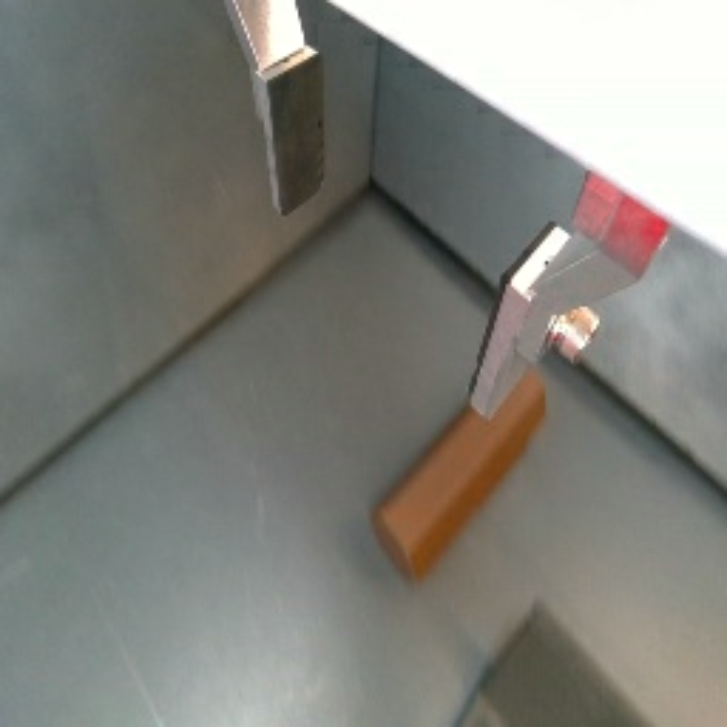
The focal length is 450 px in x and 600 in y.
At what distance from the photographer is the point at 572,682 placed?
0.17 metres

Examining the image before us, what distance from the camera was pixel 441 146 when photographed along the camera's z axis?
0.973ft

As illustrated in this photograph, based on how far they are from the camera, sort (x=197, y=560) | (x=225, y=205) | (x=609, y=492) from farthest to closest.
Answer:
(x=225, y=205), (x=609, y=492), (x=197, y=560)

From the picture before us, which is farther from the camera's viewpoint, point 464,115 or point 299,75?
point 464,115

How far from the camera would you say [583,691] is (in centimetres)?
16.7

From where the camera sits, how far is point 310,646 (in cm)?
20.0

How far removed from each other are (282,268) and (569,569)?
213 mm

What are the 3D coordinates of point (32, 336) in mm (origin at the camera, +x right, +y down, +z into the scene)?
(-160, -11, 219)

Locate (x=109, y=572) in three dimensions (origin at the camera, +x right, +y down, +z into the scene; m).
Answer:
(-0.117, 0.074, 0.210)

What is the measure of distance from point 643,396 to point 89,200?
0.31 metres

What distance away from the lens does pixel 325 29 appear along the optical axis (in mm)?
291

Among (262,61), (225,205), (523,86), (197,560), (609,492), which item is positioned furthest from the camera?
(225,205)

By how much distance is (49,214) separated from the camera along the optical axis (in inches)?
8.61

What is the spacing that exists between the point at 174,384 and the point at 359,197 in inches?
6.47

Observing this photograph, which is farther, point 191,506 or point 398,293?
point 398,293

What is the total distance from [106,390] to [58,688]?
0.11 meters

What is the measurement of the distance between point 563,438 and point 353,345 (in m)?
0.13

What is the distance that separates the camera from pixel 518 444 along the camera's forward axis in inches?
8.92

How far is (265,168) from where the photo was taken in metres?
0.28

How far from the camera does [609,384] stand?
25.4 centimetres

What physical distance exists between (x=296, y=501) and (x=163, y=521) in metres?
0.07

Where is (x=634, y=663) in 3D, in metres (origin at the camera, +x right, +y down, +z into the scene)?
(0.127, 0.101, 0.200)

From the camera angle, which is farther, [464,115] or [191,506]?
[464,115]
